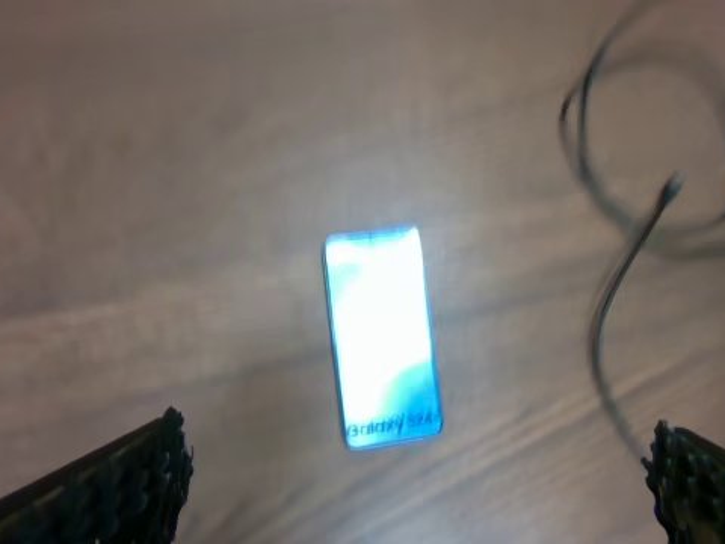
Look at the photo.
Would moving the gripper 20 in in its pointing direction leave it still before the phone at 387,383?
No
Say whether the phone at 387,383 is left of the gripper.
Yes
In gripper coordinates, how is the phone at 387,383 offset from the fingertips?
Left by 1.1 in, then down by 6.6 in, then forward by 9.0 in
